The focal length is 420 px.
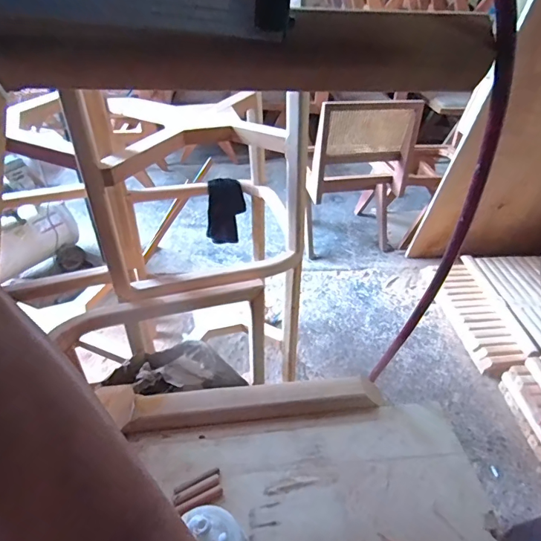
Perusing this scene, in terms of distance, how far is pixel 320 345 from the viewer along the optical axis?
1.78m

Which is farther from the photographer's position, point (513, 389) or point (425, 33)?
point (513, 389)

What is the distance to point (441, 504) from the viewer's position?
508 mm

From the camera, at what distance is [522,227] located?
6.706 feet

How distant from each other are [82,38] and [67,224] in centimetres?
196.3

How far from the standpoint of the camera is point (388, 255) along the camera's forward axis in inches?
87.44

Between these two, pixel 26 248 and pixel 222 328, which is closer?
pixel 222 328

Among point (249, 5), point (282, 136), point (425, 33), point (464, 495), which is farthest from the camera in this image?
point (282, 136)

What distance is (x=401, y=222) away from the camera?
7.964 feet

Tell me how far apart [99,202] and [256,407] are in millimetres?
583

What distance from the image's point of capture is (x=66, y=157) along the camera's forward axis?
0.94m

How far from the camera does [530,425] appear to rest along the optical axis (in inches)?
56.27

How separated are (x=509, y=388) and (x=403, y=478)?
1.21 m

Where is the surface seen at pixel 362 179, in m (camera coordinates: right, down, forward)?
(0.451, -0.447, 2.046)

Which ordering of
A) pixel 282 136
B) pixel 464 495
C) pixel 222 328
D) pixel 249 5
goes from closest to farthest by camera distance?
pixel 249 5, pixel 464 495, pixel 282 136, pixel 222 328

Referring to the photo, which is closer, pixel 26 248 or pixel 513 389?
pixel 513 389

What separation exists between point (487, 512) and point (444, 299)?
5.006 ft

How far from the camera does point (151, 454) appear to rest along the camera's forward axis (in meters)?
0.56

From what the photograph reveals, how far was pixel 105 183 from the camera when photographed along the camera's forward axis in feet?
2.95

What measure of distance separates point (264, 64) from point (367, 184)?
1.89 metres

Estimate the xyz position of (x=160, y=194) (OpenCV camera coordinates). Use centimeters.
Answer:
(-38.7, -26.8, 149.6)

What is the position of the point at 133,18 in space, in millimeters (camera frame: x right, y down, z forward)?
(-81, -149, 252)

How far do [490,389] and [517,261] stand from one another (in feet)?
2.37
